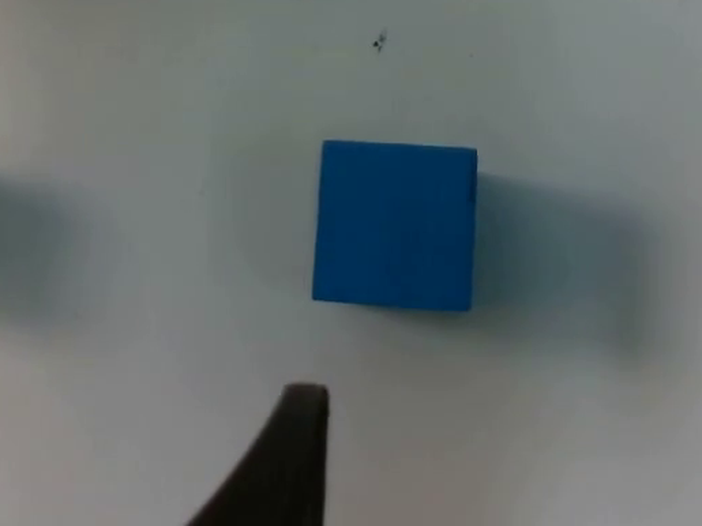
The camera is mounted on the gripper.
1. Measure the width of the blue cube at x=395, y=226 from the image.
Roughly 0.05 metres.
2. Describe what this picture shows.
A blue cube sits on a pale, plain surface with a shadow to its right, and a dark, blurry, pointed shape reaches in from the bottom edge.
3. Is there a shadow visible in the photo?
Yes, there is a shadow visible in the photo.
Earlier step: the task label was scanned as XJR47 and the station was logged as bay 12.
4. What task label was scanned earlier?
The task label scanned earlier was XJR47.
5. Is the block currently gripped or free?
The block is free, with nothing gripping it.
